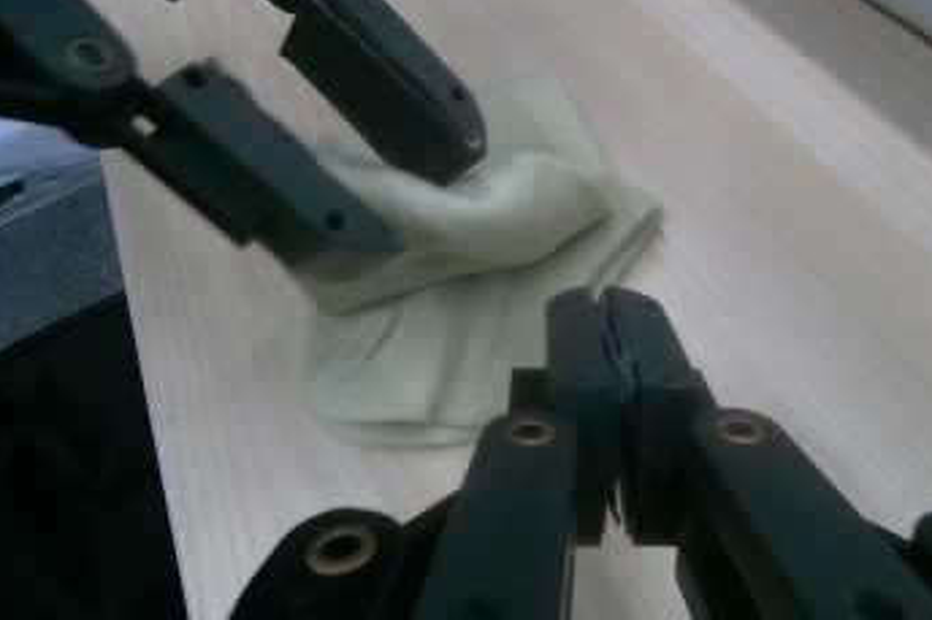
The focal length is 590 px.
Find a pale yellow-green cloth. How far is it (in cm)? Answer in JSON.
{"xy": [537, 226], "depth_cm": 13.7}
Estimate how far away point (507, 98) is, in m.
0.19
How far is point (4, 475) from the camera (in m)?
0.21
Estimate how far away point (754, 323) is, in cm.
14.4
